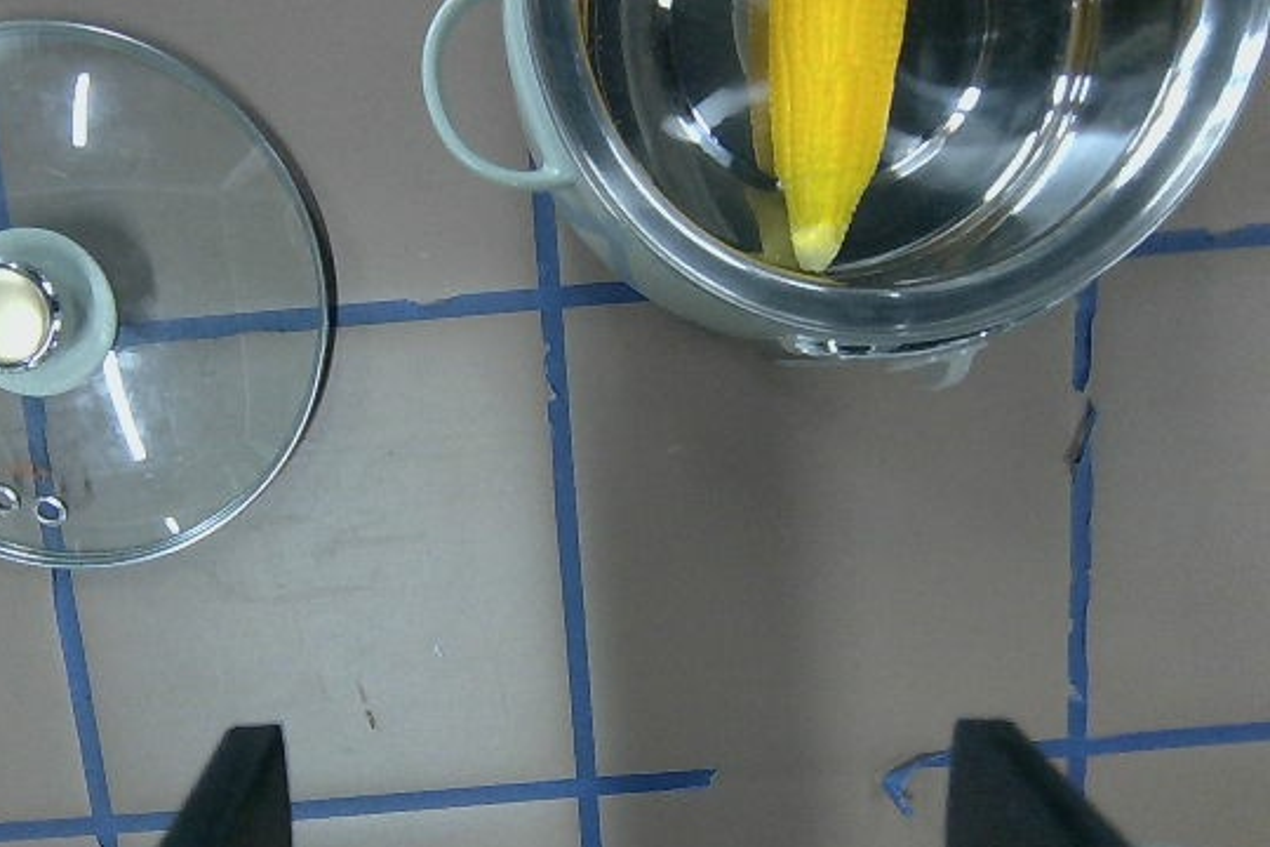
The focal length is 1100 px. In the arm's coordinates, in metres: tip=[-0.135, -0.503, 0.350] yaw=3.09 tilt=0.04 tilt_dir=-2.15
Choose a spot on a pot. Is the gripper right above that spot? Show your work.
Pot: at (1078, 62)
Going straight down, the gripper lands at: (564, 443)
Error right in the image ≈ 0.182 m
Error up in the image ≈ 0.142 m
Image right, in the arm's axes = (cos(yaw), sin(yaw)) = (cos(3.09), sin(3.09)) = (-0.999, 0.052)
Image up, in the arm's axes = (-sin(yaw), cos(yaw)) = (-0.052, -0.999)
Move = error right × image right + error up × image up = 0.182 × (-0.999, 0.052) + 0.142 × (-0.052, -0.999) = (-0.189, -0.132) m
Target = tip + move = (-0.135, -0.503) + (-0.189, -0.132) = (-0.324, -0.635) m
Distance to move = √((-0.189)² + (-0.132)²) = 0.231 m
Lined up (within 0.02 m)? 0.231 ≥ 0.02, so no
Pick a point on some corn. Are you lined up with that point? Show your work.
Corn: at (824, 50)
Going straight down, the gripper lands at: (564, 443)
Error right in the image ≈ 0.090 m
Error up in the image ≈ 0.146 m
Image right, in the arm's axes = (cos(yaw), sin(yaw)) = (cos(3.09), sin(3.09)) = (-0.999, 0.052)
Image up, in the arm's axes = (-sin(yaw), cos(yaw)) = (-0.052, -0.999)
Move = error right × image right + error up × image up = 0.090 × (-0.999, 0.052) + 0.146 × (-0.052, -0.999) = (-0.098, -0.141) m
Target = tip + move = (-0.135, -0.503) + (-0.098, -0.141) = (-0.233, -0.644) m
Distance to move = √((-0.098)² + (-0.141)²) = 0.172 m
Lined up (within 0.02 m)? 0.172 ≥ 0.02, so no
